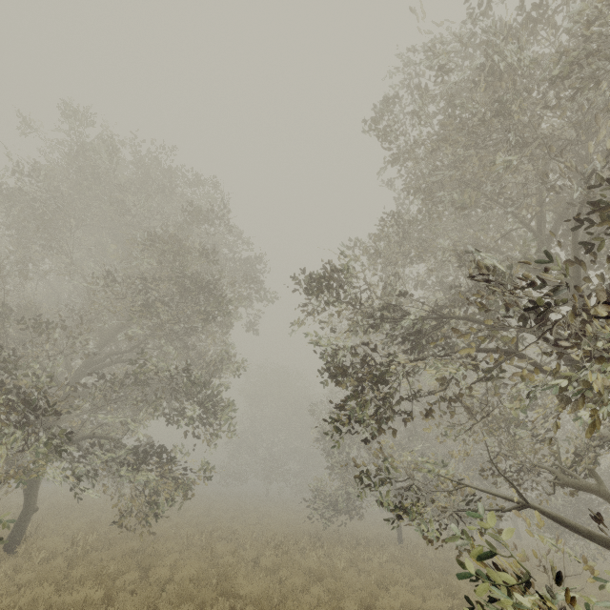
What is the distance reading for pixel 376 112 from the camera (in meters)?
7.08

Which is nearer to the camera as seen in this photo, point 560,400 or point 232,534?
point 560,400

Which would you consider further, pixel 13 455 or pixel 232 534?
pixel 232 534

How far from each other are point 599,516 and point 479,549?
2.25m

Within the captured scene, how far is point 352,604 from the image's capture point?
7691 mm

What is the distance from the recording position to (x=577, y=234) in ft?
17.2

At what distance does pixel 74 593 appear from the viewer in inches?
245

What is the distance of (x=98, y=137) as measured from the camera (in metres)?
12.6

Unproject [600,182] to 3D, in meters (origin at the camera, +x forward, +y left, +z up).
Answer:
(2.87, -2.78, 1.15)

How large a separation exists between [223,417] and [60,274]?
8.63 metres

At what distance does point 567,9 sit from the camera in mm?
5207

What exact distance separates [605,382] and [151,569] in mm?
11421

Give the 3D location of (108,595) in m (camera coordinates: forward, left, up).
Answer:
(7.27, 4.69, -6.91)

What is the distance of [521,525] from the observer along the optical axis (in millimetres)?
30625

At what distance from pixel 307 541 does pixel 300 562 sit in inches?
124

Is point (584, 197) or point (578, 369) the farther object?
point (584, 197)

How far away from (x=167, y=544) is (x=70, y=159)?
14857mm

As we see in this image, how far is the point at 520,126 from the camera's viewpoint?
15.9 ft

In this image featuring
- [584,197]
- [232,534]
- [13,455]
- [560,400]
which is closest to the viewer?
[560,400]

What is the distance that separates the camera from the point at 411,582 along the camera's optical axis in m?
10.3

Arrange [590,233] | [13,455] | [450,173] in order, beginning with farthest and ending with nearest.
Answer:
[13,455], [450,173], [590,233]

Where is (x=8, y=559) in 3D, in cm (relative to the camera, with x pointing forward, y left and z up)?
(887, 863, -738)

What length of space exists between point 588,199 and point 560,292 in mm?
3732
